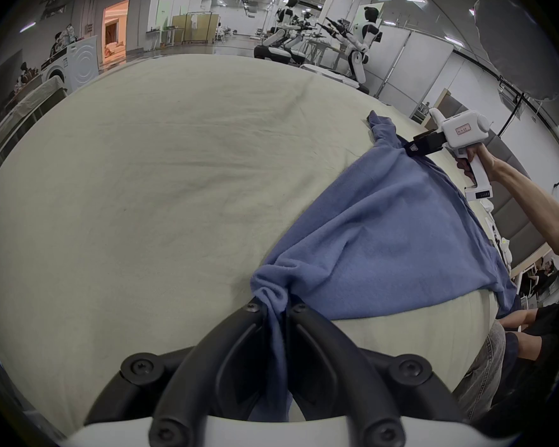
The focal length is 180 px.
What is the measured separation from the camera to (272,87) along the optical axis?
33.3 centimetres

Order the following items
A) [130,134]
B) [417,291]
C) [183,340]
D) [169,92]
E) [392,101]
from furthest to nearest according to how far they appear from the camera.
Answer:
[392,101]
[169,92]
[130,134]
[417,291]
[183,340]

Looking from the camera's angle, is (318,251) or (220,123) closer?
(318,251)

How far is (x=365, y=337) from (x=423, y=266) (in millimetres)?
106

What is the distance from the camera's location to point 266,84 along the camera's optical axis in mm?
340

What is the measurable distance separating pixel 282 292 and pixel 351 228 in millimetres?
84

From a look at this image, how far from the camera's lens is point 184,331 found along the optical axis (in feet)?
0.275

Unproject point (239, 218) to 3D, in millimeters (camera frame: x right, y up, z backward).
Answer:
(-30, 4, -134)

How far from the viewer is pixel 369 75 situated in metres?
2.473

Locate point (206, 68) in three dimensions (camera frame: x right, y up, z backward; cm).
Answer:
(-21.4, 45.8, -36.9)

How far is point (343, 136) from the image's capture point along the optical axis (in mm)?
265

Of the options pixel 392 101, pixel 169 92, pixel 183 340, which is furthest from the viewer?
pixel 392 101

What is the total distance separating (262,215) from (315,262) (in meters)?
0.054

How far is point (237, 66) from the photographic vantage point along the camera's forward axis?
1.395 feet

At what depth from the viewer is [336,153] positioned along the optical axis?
0.223 meters

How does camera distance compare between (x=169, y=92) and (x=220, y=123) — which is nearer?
(x=220, y=123)

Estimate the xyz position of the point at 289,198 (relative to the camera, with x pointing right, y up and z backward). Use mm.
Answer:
(9, 22, -157)

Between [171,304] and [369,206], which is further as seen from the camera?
[369,206]

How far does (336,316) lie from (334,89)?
71.4cm

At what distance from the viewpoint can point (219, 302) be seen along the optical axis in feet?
0.325

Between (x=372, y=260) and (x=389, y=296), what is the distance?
0.035 metres

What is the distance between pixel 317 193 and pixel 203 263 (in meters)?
0.119

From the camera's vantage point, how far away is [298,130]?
231 millimetres
